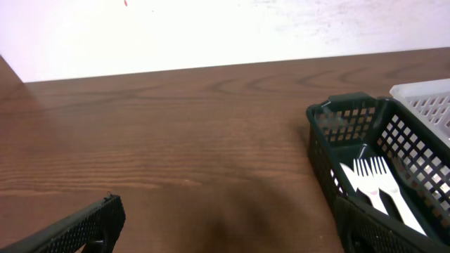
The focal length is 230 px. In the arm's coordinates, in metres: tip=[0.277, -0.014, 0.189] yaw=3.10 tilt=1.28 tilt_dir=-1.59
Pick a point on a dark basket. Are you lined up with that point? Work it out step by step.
Dark basket: pixel (330, 152)
Going straight down, the gripper lands: below the picture
Gap right in the picture ≈ 0.111 m
Gap up in the picture ≈ 0.124 m
Picture right, in the arm's axes = (cos(yaw), sin(yaw)) = (cos(3.10), sin(3.10)) = (-0.999, 0.042)
Picture up, in the arm's axes = (-sin(yaw), cos(yaw)) = (-0.042, -0.999)
Move = gap right × picture right + gap up × picture up = 0.111 × (-0.999, 0.042) + 0.124 × (-0.042, -0.999) = (-0.116, -0.119) m
Goal = tip + move = (0.277, -0.014) + (-0.116, -0.119) = (0.161, -0.133) m
Length of the move = √((-0.116)² + (-0.119)²) = 0.166 m
Lined up (within 0.02 m)? 0.166 ≥ 0.02, so no
